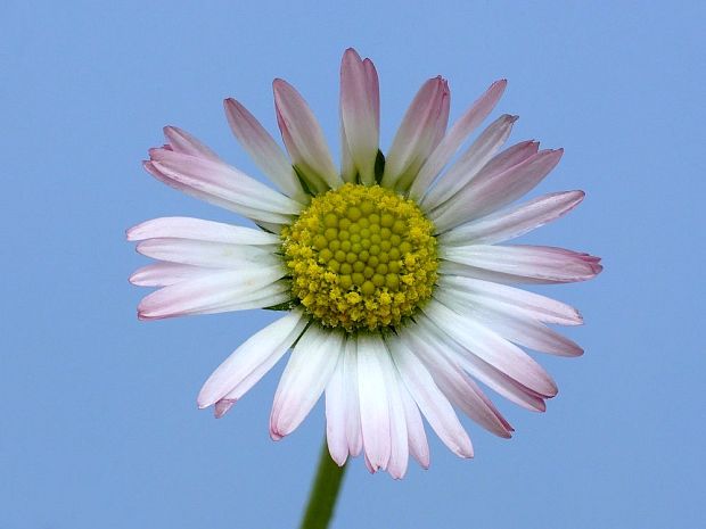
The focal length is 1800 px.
Question: Would you say the daisy flower at pixel column 370, row 267 is wider than 0.01 m?
Answer: yes

